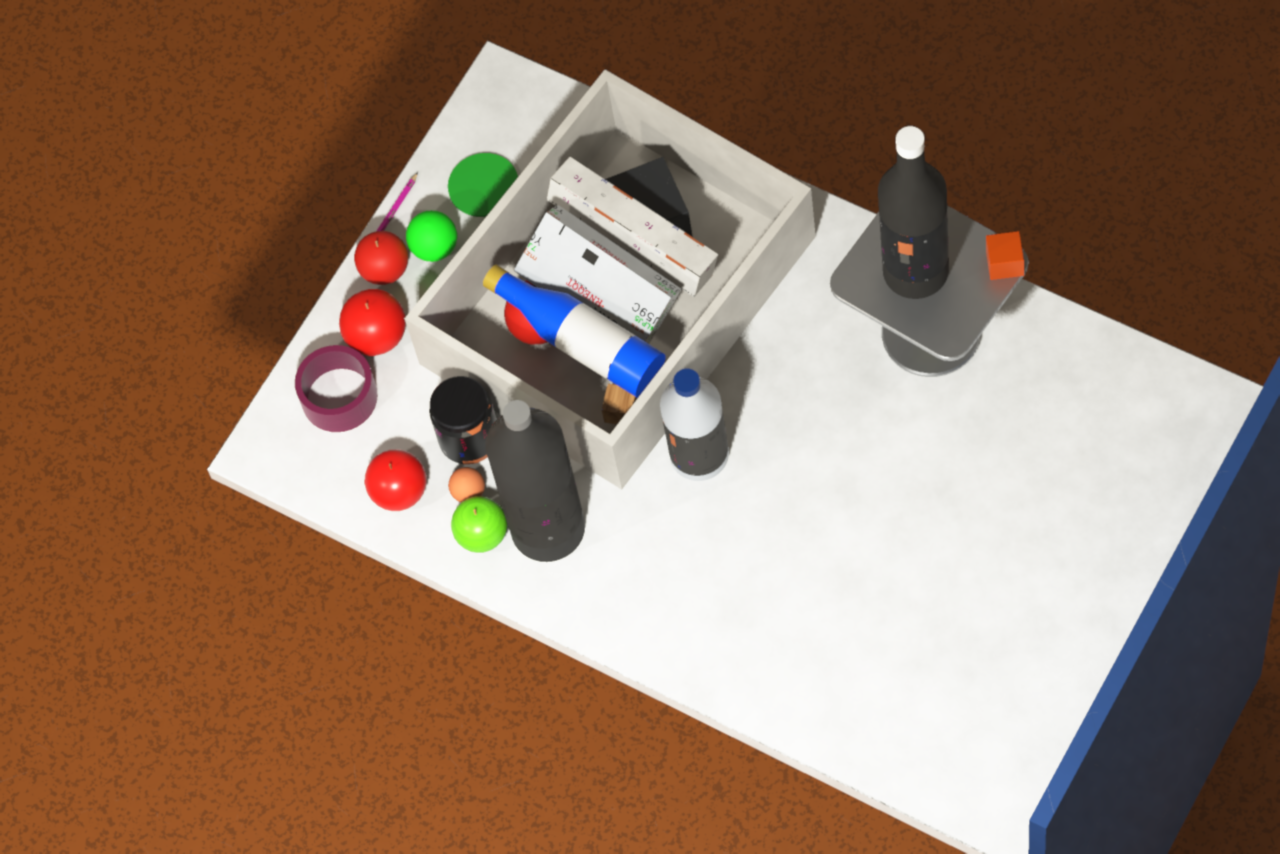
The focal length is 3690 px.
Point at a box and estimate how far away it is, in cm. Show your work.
Position in the image: (596, 274)
Opposite edges: (532, 237), (665, 316)
Size in pixels = sqrt((665 - 532)^2 + (316 - 237)^2) = 155 px
Real size ≈ 18.4 cm
Distance from the camera = focal length * real size / size in pixels = 3690 * 18.4 / 155 = 438.0 cm
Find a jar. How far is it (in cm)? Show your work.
Position in the image: (461, 419)
Opposite edges: (451, 377), (475, 462)
Size in pixels = sqrt((475 - 451)^2 + (462 - 377)^2) = 88 px
Real size ≈ 10.8 cm
Distance from the camera = focal length * real size / size in pixels = 3690 * 10.8 / 88 = 452.9 cm
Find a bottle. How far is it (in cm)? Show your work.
Position in the image: (535, 482)
Opposite edges: (497, 490), (572, 471)
Size in pixels = sqrt((572 - 497)^2 + (490 - 471)^2) = 77 px
Real size ≈ 8.6 cm
Distance from the camera = focal length * real size / size in pixels = 3690 * 8.6 / 77 = 412.1 cm
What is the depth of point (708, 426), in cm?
419.6
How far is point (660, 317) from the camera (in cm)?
430.6
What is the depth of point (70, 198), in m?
5.575
